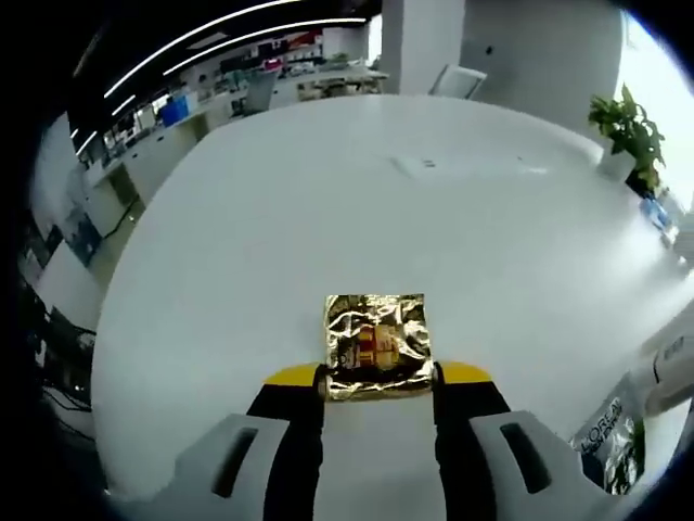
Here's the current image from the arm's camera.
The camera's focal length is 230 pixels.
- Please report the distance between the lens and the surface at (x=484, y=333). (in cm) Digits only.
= 13.7
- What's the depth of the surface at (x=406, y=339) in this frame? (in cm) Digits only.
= 12.5
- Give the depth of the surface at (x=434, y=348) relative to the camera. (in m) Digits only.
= 0.133
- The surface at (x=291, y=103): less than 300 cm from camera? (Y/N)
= Y
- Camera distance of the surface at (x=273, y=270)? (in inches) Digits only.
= 6.8
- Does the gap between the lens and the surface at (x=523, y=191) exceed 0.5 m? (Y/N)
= N
